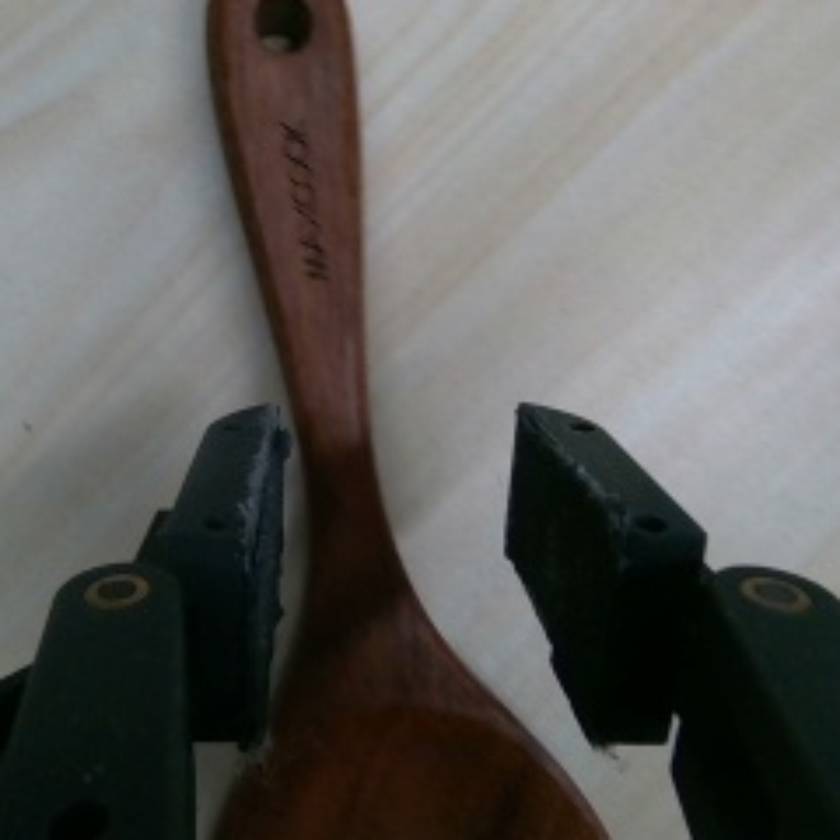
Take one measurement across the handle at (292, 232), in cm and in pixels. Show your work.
Real size ≈ 1.9 cm
Edge pixels: (246, 235), (358, 228)
Size in pixels = √((358 − 246)² + (235 − 228)²) = 112 px
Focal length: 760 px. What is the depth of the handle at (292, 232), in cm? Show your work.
Depth = focal length × real size / size in pixels = 760 × 1.9 / 112 = 12.9 cm
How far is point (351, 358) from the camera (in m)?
0.129
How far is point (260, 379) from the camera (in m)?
0.133
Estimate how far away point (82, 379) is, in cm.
13.0
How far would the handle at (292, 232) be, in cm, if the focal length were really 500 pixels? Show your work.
Depth = focal length × real size / size in pixels = 500 × 1.9 / 112 = 8.5 cm
